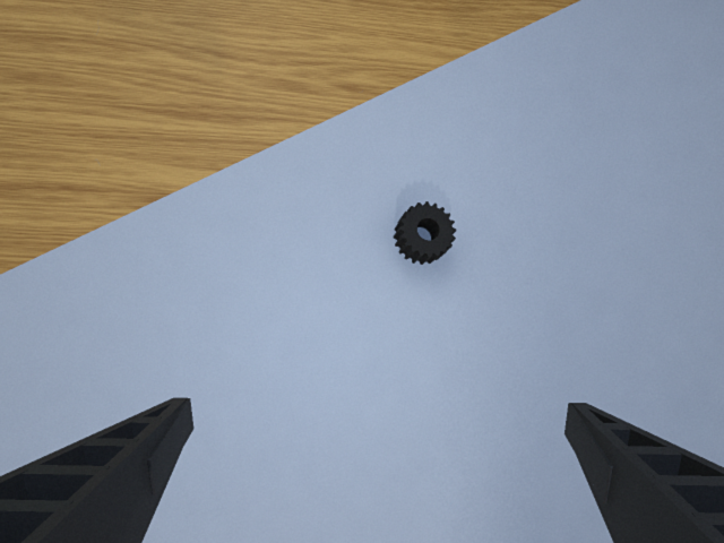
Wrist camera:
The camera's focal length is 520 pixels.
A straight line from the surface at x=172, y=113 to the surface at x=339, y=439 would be 0.203 m long.
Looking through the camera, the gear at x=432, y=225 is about 0.292 m away.
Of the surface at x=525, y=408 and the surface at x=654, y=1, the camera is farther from the surface at x=654, y=1.
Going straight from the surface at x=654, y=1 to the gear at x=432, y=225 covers 0.253 m.
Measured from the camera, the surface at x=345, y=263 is 0.289 m away.
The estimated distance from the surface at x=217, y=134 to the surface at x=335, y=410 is 0.168 m.
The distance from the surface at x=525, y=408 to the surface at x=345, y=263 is 0.128 m.
